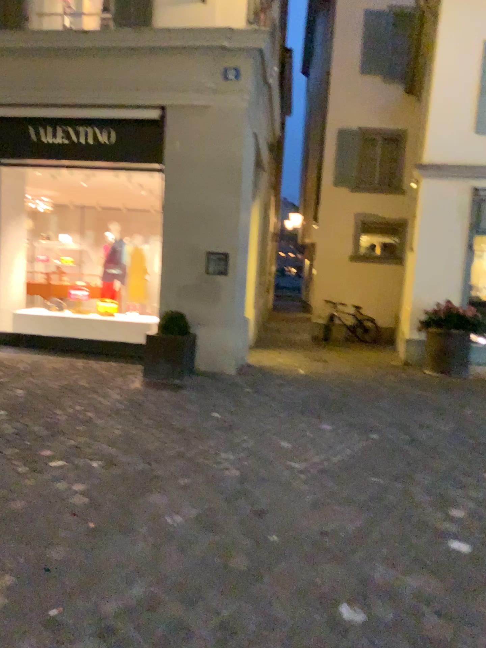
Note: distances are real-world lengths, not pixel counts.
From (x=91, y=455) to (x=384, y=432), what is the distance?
231cm

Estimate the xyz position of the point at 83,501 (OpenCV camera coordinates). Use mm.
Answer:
(-829, 964, 2779)

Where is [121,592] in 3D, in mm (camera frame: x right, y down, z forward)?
(-465, 1063, 2051)

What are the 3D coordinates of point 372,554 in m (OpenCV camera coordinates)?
(0.59, 1.08, 2.42)

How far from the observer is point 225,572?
7.27 feet

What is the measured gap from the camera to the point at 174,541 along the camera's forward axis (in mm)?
2432

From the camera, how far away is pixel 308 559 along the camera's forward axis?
234cm

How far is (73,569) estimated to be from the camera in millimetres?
2184

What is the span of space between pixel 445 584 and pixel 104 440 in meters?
2.35

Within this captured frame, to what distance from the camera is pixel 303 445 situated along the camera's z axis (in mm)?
3844

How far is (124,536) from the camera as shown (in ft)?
8.05

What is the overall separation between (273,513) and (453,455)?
5.86ft

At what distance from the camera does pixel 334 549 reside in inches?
96.0

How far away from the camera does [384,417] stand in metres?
4.78

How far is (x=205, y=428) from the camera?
13.4 feet
